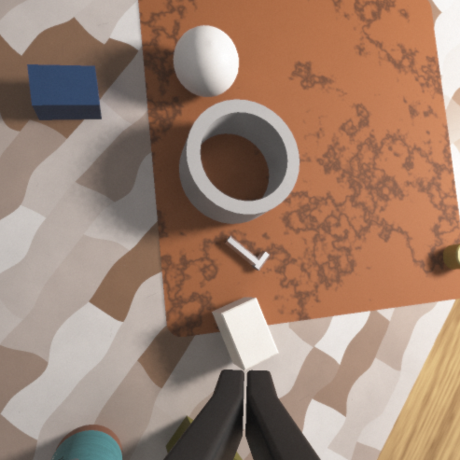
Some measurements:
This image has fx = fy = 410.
Q1. Is the cylinder right of the gripper or left of it?
A1. right

Q2. Estimate depth: the cylinder. Measure in millimeters. Number only.
A2. 429

Q3. Is the roll of tape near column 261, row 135 to your left, gripper-wise? (yes/no)
A3. no

Q4. Which side would I find the block near column 64, row 91 on relative to my fingers, left or right?
A4. left

Q5. Which way, and how far, should the hand shift sideways to be centered on the ball in millimeters? Number only. Count left as positive.
A5. +35

